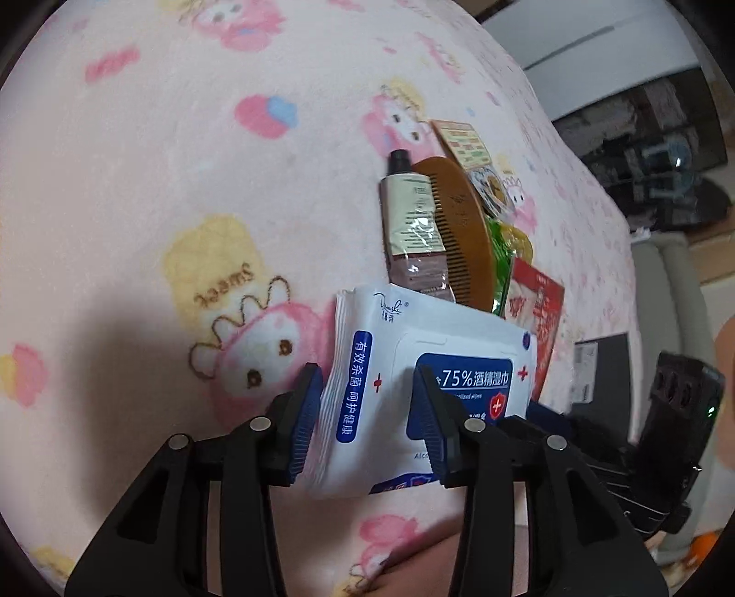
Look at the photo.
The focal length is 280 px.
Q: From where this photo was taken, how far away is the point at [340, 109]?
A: about 13.2 cm
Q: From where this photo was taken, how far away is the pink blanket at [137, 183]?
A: about 6.9 cm
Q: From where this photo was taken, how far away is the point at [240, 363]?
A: about 8.9 cm
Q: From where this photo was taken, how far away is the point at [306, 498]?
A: about 9.5 cm
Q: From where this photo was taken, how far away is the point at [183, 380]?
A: about 7.5 cm
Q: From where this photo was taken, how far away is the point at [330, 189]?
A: about 12.1 cm
